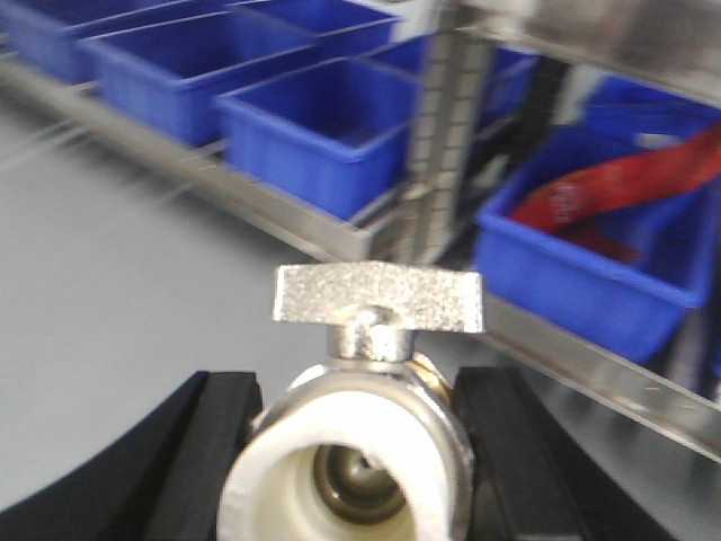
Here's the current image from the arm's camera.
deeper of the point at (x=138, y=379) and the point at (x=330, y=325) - the point at (x=138, y=379)
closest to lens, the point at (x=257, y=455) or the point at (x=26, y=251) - the point at (x=257, y=455)
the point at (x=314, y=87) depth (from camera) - 5 feet
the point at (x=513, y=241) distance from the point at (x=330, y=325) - 3 feet
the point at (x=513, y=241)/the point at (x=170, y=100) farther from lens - the point at (x=170, y=100)
